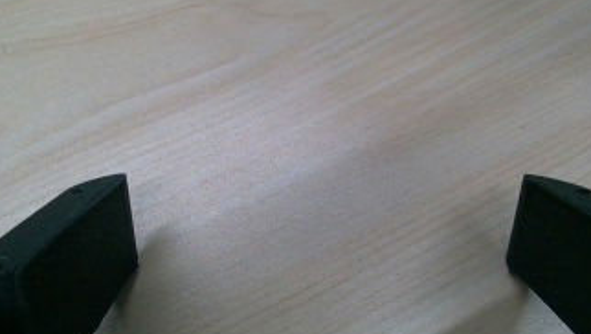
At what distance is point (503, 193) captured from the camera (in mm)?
142

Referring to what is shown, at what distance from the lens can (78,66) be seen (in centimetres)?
16.3

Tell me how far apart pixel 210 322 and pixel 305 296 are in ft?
0.098

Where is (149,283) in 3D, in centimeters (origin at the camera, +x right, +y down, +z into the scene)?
(-4.6, 3.7, 12.3)

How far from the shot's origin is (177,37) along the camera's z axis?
6.76 inches

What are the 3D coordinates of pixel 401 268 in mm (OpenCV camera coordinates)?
(34, 33, 128)

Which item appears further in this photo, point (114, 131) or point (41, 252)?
point (114, 131)

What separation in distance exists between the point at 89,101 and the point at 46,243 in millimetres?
104

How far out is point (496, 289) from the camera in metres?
0.126

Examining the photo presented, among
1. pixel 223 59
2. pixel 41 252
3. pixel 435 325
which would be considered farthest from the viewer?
pixel 223 59

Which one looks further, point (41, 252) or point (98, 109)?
point (98, 109)

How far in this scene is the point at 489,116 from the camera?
158 mm

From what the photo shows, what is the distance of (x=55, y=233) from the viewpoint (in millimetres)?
69

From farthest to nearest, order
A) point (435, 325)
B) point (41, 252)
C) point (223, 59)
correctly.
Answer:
point (223, 59) → point (435, 325) → point (41, 252)

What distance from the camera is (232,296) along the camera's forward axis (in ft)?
0.402

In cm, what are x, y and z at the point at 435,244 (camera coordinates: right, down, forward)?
(4.6, 2.6, 13.2)

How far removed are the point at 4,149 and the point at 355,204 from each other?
0.129 m

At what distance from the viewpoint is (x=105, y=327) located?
113 millimetres

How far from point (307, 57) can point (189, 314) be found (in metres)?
0.110

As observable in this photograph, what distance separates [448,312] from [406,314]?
0.013 m

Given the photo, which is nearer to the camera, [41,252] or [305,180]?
[41,252]

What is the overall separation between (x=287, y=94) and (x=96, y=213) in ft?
0.313

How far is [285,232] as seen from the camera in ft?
0.436
